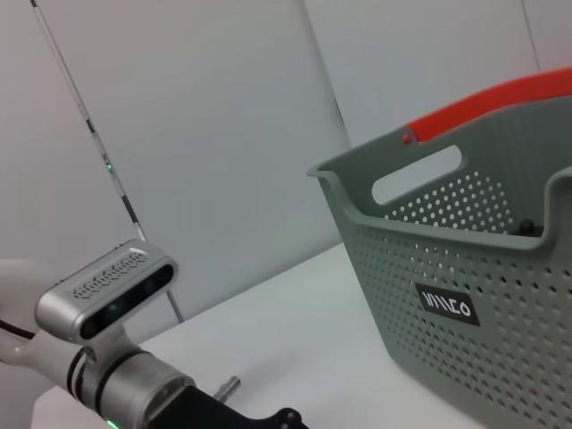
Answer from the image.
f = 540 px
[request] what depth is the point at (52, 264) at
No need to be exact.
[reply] Depth: 78 centimetres.
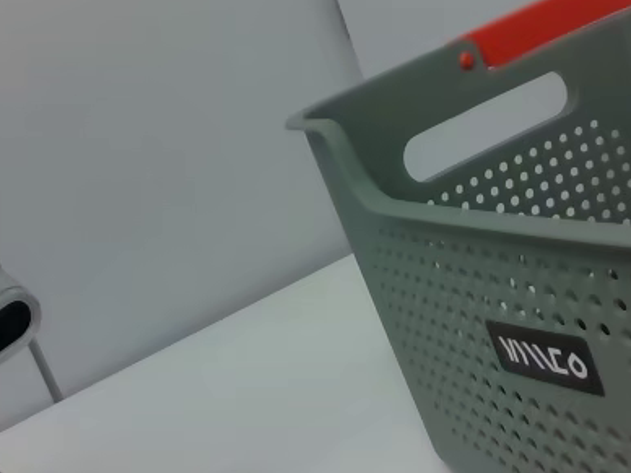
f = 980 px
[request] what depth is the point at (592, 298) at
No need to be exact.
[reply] Depth: 32 centimetres.
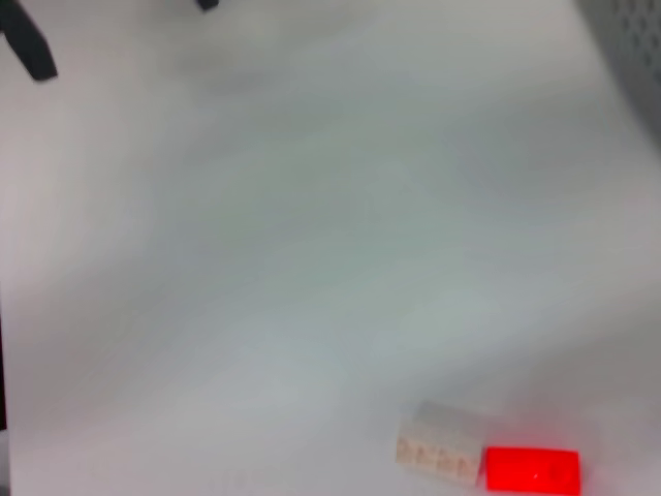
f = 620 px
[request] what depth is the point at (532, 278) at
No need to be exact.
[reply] Depth: 27 centimetres.
